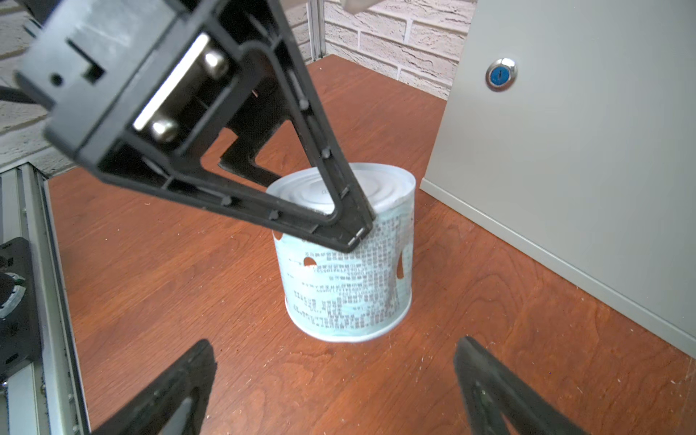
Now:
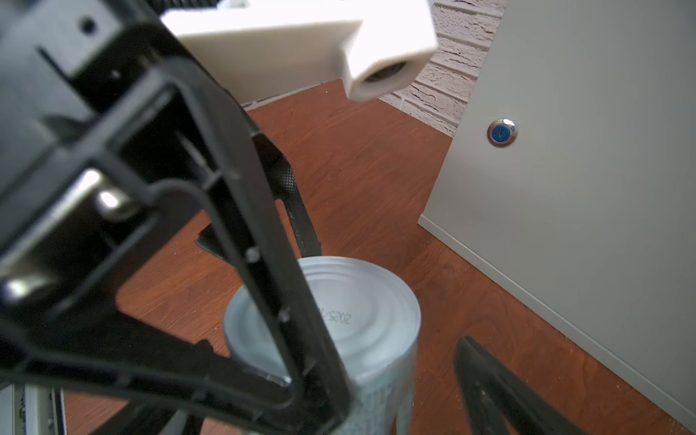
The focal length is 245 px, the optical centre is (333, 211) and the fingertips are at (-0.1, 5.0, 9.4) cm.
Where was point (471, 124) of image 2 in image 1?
[468, 71]
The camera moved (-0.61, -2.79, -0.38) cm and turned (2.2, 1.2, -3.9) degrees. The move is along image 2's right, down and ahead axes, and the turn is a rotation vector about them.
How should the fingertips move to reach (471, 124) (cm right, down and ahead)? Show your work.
Match in image 1: (468, 71)
Lens distortion: small, but non-square pixels can throw off triangulation
Estimated depth ≈ 25.8 cm
Right of the camera ≈ 14.6 cm
Down from the camera ≈ -8.7 cm
Offset = (right, down, depth) - fingertips = (14.6, -8.7, 25.8) - (-0.1, 5.0, 9.4) = (14.7, -13.7, 16.4) cm
Between the fingers? no
